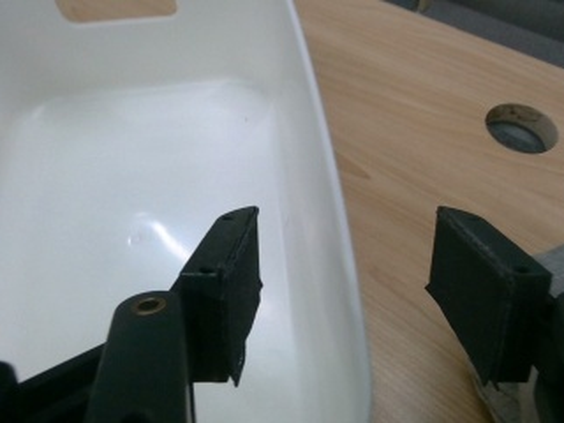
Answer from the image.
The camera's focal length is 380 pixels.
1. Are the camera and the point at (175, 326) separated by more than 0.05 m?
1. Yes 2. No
1
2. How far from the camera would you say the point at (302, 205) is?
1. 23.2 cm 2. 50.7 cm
1
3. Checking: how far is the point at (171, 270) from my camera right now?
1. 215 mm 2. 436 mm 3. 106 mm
1
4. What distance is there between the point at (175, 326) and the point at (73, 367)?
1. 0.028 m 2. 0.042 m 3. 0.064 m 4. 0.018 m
4
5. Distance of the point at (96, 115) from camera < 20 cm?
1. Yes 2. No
2
